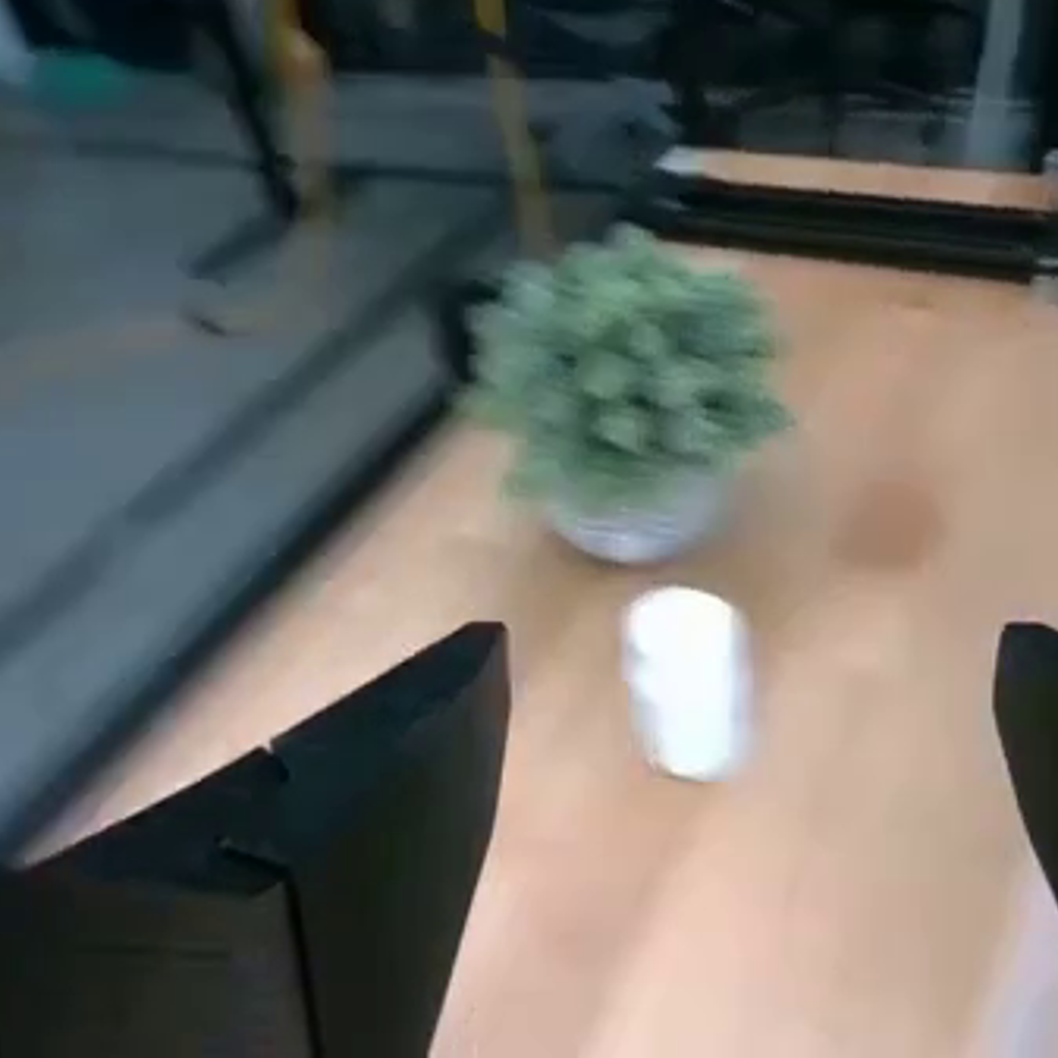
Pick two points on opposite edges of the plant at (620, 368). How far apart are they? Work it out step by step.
Real size ~ 13.6 cm
Opposite edges: (494, 424), (761, 306)
Apparent size = sqrt((761 - 494)**2 + (424 - 306)**2) = 292 px
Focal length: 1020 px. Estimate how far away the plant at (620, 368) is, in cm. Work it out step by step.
Distance = focal length * real size / apparent size = 1020 * 13.6 / 292 = 47.5 cm
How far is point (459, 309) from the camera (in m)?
0.71
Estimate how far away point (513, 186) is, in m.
3.55
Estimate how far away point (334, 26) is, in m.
4.41
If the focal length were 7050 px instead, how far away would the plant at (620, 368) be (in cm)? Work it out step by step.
Distance = focal length * real size / apparent size = 7050 * 13.6 / 292 = 328.4 cm
